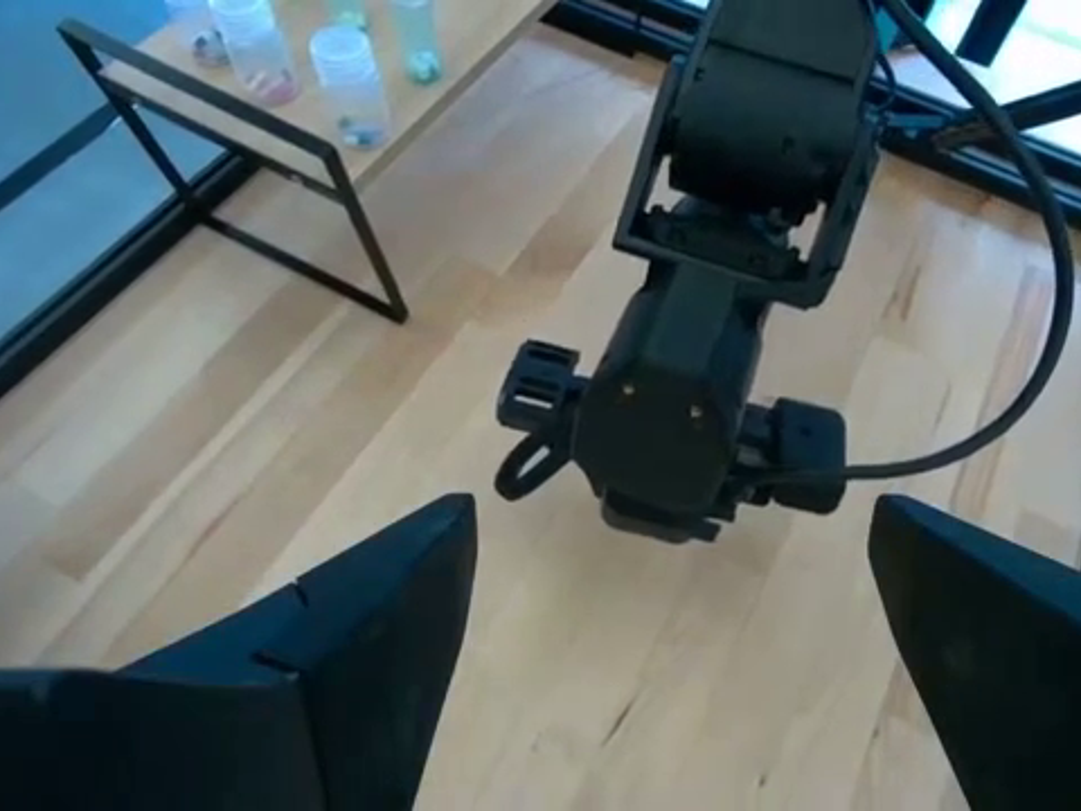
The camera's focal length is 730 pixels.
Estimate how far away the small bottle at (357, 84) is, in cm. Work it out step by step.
Real size ≈ 3.3 cm
Endpoints: (324, 95), (380, 77)
Apparent size = √((380 - 324)² + (95 - 77)²) = 59 px
Depth = focal length × real size / apparent size = 730 × 3.3 / 59 = 40.8 cm
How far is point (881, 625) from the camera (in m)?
0.47
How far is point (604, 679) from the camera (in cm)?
44.4
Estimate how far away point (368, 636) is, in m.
0.07
